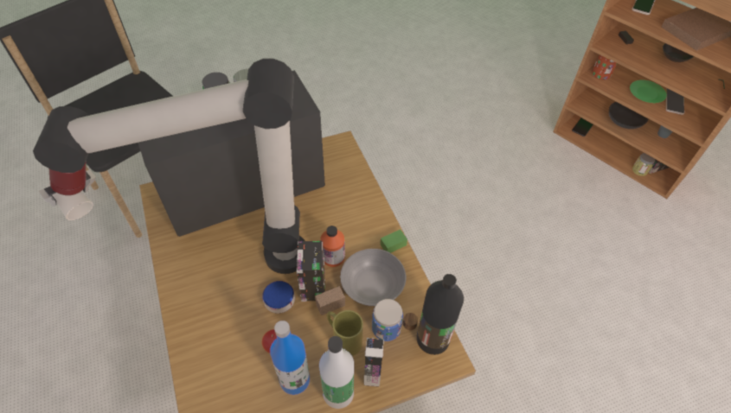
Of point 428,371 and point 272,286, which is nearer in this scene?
point 428,371

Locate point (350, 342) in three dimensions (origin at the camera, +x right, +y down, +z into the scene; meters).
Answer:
(-0.036, 0.333, 1.314)

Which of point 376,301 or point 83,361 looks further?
point 83,361

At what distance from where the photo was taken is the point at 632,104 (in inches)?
94.32

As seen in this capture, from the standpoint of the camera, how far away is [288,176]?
49.40 inches

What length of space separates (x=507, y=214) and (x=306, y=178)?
1.16m

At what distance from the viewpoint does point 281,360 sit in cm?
116.6

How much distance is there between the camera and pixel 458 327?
211.5 cm

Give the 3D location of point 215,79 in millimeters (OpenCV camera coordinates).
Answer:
(-391, -333, 1403)

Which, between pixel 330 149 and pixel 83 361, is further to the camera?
pixel 83 361

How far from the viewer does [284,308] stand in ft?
4.72

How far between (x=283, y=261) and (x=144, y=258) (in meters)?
1.05

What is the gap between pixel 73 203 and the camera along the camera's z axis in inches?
50.18

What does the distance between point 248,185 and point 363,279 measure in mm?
433

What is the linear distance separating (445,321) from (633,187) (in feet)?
5.80

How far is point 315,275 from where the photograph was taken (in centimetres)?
136.7

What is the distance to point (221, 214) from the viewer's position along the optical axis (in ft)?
5.28
